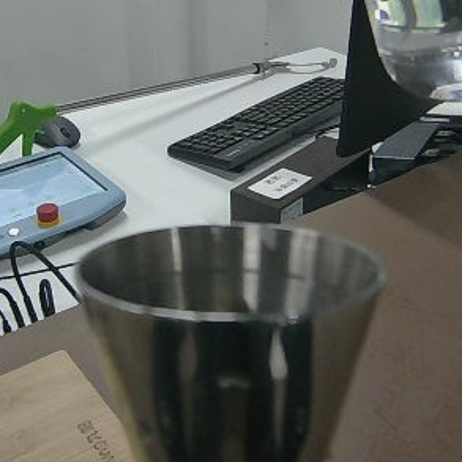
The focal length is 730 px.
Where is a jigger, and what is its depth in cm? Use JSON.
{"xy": [229, 327], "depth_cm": 9.6}
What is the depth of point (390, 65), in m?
0.199
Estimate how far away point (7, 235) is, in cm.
96.1
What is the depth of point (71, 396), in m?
0.570
